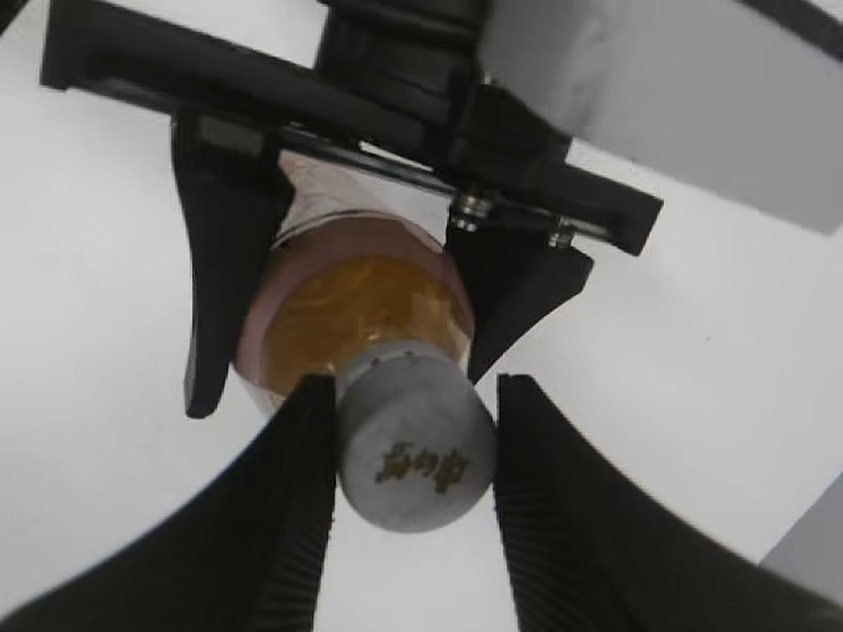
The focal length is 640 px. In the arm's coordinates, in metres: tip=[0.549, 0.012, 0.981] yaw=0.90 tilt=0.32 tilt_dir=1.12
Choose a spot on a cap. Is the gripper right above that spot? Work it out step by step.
Cap: pixel (416, 450)
Where the gripper would land: (418, 427)
Error right in the picture ≈ -0.005 m
Error up in the picture ≈ 0.003 m
Picture right, in the arm's axes = (cos(yaw), sin(yaw)) = (cos(0.90), sin(0.90)) = (0.622, 0.783)
Picture up, in the arm's axes = (-sin(yaw), cos(yaw)) = (-0.783, 0.622)
Move = error right × picture right + error up × picture up = -0.005 × (0.622, 0.783) + 0.003 × (-0.783, 0.622) = (-0.005, -0.002) m
Target = tip + move = (0.549, 0.012) + (-0.005, -0.002) = (0.544, 0.010) m
Length of the move = √((-0.005)² + (-0.002)²) = 0.005 m
Lined up (within 0.02 m)? 0.005 < 0.02, so yes
